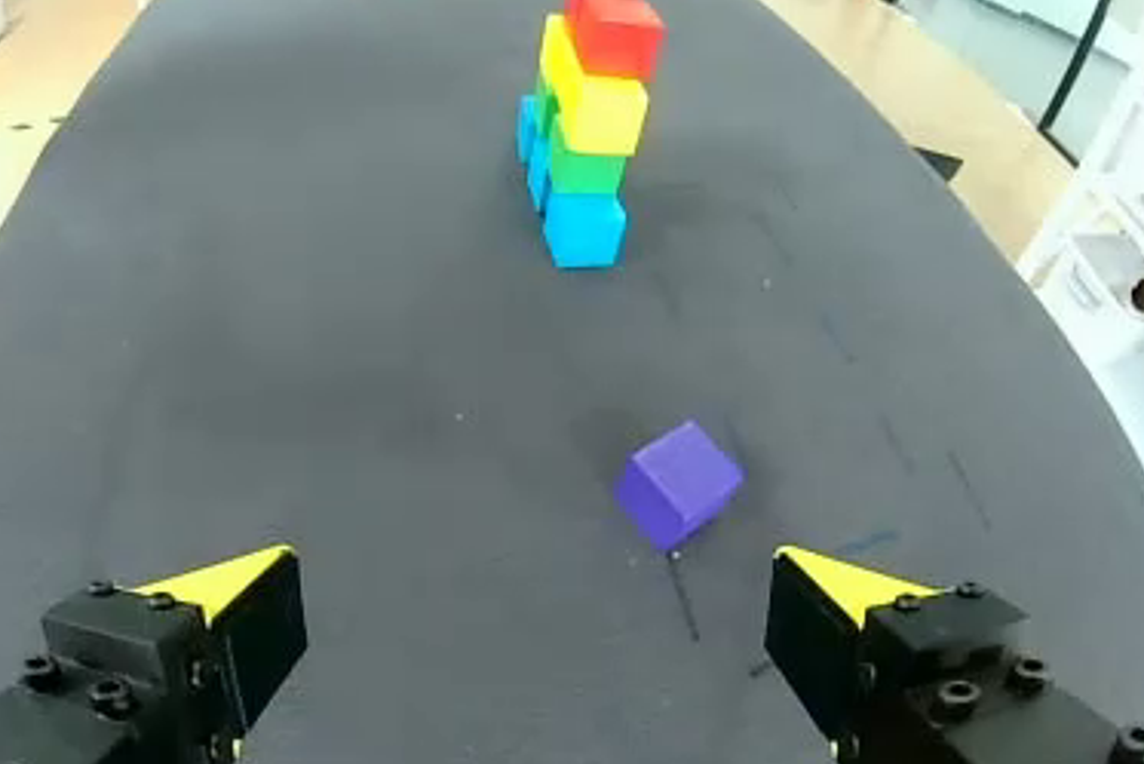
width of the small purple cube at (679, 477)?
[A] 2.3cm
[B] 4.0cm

B

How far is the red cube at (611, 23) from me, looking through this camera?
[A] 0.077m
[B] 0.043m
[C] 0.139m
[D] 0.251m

D

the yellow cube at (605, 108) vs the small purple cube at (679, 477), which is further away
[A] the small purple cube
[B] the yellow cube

B

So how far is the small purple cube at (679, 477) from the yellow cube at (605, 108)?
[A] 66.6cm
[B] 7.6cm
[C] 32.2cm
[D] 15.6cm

D

